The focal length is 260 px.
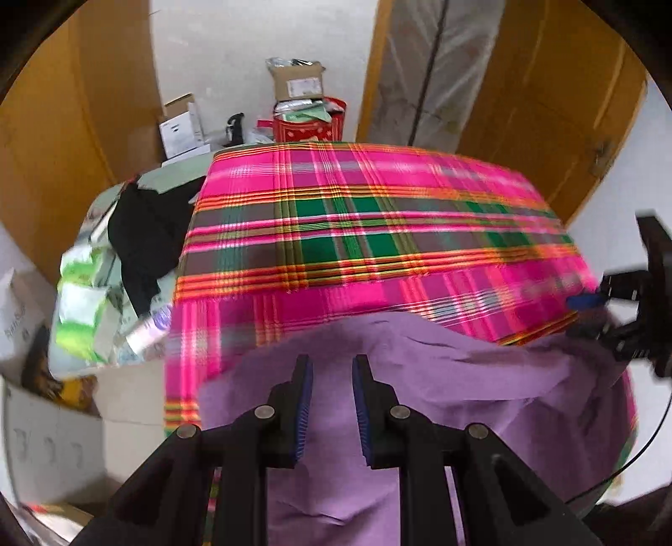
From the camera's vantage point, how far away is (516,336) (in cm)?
25.6

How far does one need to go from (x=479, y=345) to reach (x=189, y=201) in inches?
21.29

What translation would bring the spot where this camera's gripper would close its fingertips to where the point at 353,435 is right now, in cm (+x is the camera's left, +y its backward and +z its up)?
(-1.5, -4.2, -6.9)

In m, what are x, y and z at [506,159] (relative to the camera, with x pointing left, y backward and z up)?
(-0.939, -1.030, 0.737)

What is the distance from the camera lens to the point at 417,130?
1.37 metres

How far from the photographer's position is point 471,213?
366mm

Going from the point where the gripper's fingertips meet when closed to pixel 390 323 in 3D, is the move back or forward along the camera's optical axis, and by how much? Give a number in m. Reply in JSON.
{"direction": "forward", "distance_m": 0.082}

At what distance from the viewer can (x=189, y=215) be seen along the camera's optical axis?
1.359ft

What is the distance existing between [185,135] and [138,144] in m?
0.23

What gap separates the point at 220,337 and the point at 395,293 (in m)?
0.18

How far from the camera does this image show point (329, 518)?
5.63 inches

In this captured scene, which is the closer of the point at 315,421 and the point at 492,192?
the point at 315,421

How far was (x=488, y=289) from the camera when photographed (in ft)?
0.94

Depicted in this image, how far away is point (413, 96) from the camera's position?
115.0cm

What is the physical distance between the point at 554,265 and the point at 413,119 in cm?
142.6

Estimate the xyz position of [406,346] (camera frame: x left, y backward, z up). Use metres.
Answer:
(-0.060, -0.204, -0.042)

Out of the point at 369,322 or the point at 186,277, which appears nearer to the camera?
the point at 369,322

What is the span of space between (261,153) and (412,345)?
0.39 metres

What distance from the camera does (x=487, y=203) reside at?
1.287 feet

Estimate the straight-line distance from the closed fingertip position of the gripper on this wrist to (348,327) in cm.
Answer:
7.8

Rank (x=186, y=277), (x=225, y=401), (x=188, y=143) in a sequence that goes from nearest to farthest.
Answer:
(x=225, y=401) → (x=186, y=277) → (x=188, y=143)

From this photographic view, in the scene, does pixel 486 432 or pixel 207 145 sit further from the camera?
pixel 207 145

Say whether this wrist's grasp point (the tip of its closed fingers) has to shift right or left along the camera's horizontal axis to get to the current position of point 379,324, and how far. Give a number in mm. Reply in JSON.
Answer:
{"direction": "right", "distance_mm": 38}

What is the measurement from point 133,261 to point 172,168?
380 mm

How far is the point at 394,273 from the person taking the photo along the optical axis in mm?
282

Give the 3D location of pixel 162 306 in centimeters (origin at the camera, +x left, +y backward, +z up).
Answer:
(28.4, -36.1, -1.9)

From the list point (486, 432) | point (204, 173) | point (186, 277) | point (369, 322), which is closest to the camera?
point (486, 432)
